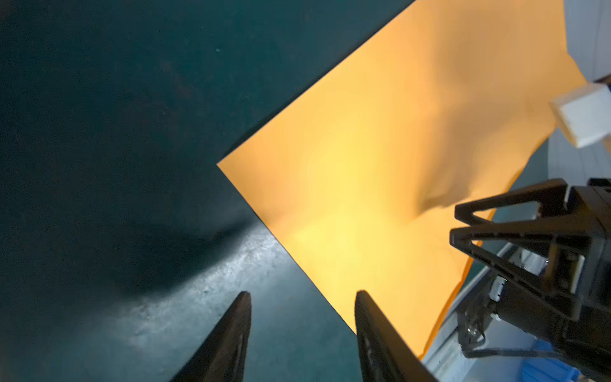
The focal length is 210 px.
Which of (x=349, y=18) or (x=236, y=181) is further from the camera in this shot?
(x=349, y=18)

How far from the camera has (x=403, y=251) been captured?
0.199 metres

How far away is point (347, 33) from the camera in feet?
0.468

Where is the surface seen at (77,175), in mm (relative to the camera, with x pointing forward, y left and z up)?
(87, 93, 4)

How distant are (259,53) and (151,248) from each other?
10.9cm

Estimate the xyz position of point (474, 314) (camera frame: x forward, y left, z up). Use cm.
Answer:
(27.8, -22.4, -15.9)

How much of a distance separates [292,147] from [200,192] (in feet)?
0.189

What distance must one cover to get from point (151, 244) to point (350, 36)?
0.541ft

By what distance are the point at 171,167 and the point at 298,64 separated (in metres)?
0.090

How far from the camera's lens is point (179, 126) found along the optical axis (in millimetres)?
103

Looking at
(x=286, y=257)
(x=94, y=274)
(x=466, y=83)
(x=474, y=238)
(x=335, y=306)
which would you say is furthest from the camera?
(x=466, y=83)

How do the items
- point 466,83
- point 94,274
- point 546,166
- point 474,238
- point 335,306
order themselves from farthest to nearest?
point 546,166 → point 466,83 → point 474,238 → point 335,306 → point 94,274

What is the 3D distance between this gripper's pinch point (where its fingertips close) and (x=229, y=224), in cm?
5.7

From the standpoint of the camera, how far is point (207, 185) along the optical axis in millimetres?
112

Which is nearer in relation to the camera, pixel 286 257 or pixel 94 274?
pixel 94 274

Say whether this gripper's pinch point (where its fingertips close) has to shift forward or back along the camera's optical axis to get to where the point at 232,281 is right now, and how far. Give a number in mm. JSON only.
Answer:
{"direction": "forward", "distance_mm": 31}

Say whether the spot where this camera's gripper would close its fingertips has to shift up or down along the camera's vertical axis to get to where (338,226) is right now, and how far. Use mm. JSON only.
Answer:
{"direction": "up", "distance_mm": 22}

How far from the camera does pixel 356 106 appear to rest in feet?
0.498

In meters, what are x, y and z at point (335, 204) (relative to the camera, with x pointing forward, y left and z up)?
(0.154, -0.023, -0.013)

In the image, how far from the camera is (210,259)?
0.385 feet

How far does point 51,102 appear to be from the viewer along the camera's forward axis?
0.081 metres

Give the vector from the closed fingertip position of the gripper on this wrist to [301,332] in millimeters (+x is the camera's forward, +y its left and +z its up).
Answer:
(59, 1, -49)

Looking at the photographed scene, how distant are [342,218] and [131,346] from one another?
135mm

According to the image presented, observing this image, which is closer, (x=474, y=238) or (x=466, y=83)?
(x=474, y=238)

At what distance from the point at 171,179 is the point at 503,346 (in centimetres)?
53.0

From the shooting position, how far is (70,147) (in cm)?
8.5

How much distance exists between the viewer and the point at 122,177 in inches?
3.72
